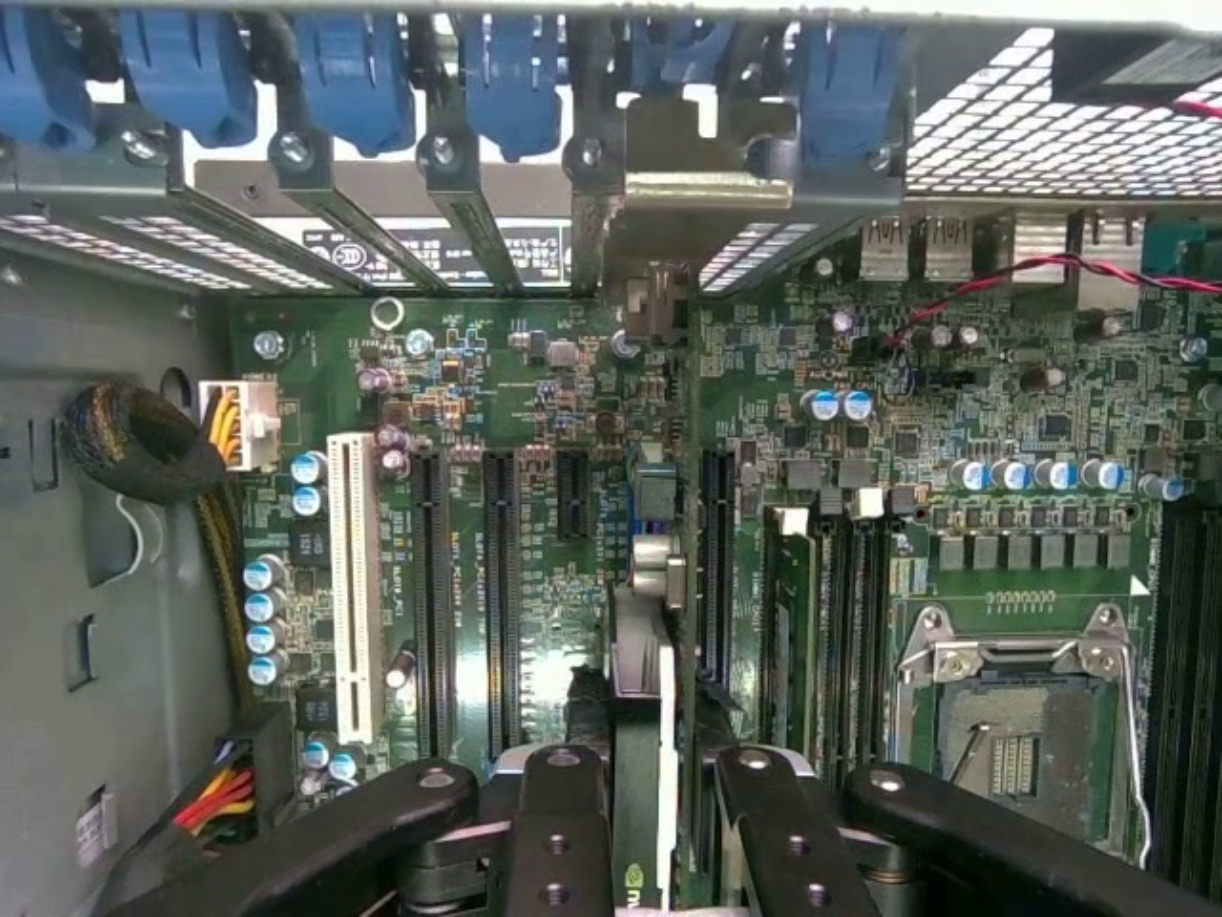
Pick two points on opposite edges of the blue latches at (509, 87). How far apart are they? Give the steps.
Physical span ≈ 1.1 cm
Endpoints: (466, 89), (554, 86)
Apparent span = √((554 − 466)² + (89 − 86)²) = 88 px
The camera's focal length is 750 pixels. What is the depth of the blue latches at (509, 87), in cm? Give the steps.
Depth = focal length × physical span ÷ apparent span = 750 × 1.1 ÷ 88 = 9.4 cm
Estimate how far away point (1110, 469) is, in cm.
21.7
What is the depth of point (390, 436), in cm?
20.4
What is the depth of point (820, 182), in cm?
10.6
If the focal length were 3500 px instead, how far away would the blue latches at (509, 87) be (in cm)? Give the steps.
Depth = focal length × physical span ÷ apparent span = 3500 × 1.1 ÷ 88 = 43.8 cm
